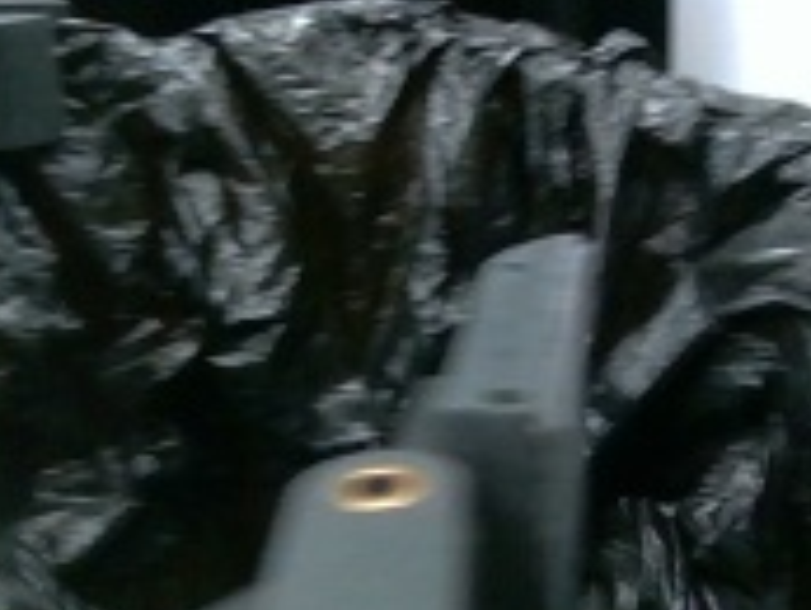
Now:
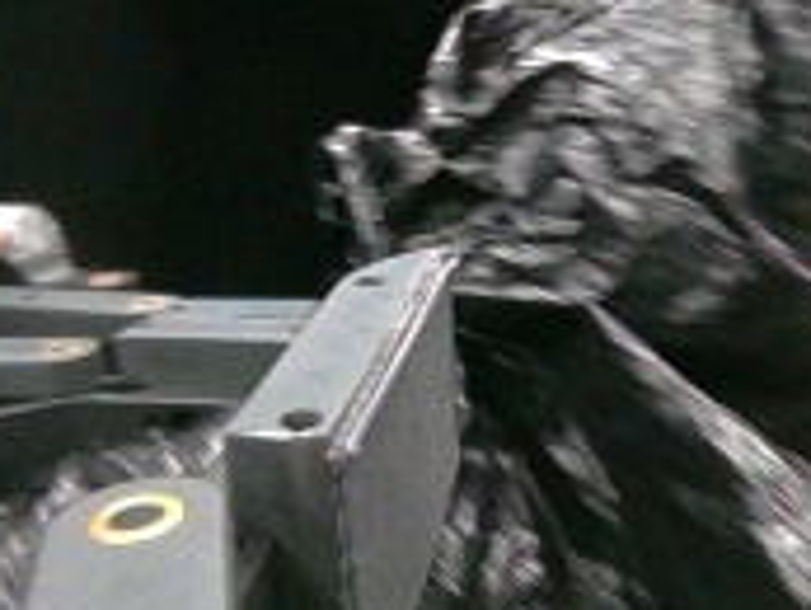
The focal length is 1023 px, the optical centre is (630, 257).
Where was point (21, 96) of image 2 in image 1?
out of view
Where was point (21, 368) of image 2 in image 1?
moved
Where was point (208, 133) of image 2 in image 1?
out of view
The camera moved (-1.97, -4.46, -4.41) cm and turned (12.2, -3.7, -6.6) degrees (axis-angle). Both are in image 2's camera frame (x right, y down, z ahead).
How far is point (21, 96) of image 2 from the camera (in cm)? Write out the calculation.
Match in image 1: out of view, so can't triangulate
Depth by eye ≈ 113.4 cm
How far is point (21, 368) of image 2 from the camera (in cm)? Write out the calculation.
Match in image 1: it moved, so can't triangulate
Depth by eye ≈ 16.4 cm
